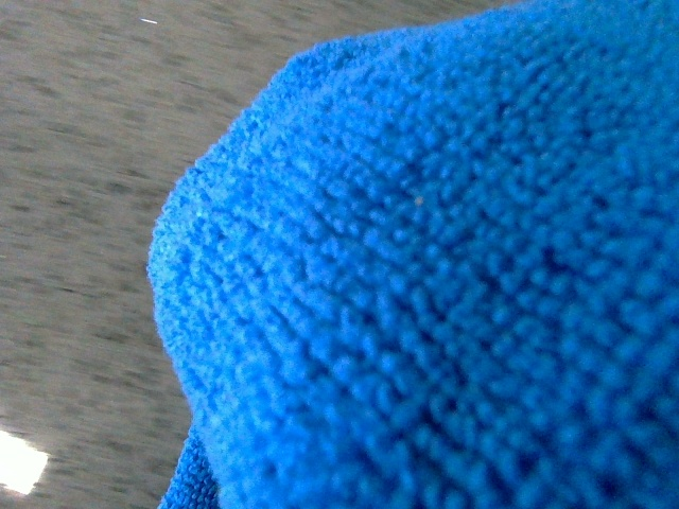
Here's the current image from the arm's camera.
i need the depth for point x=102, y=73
4.8 in
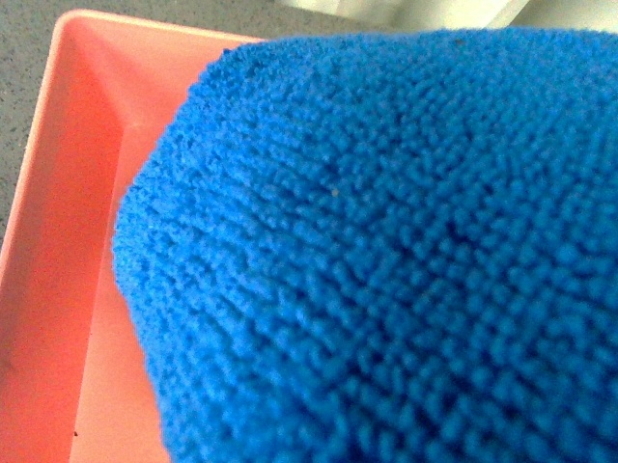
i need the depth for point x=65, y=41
8.4 in
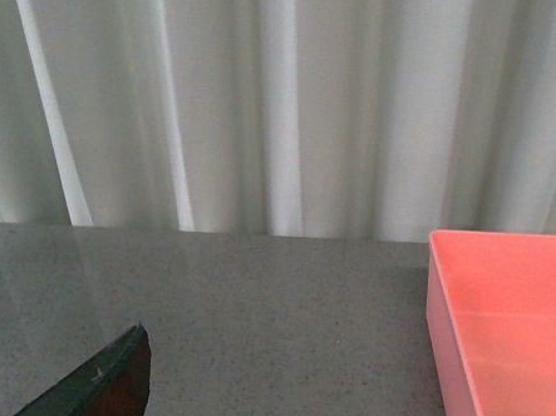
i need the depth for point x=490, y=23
22.9 in
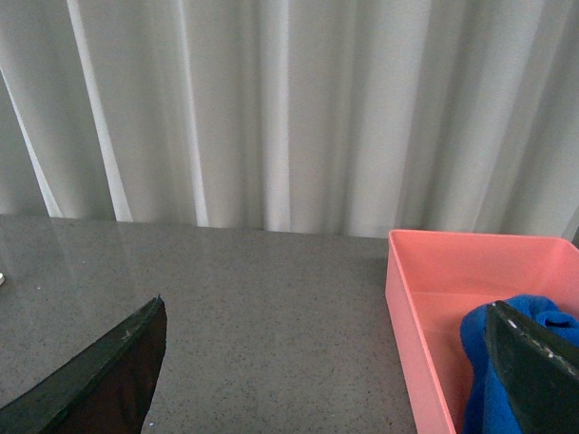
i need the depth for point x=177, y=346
18.8 in
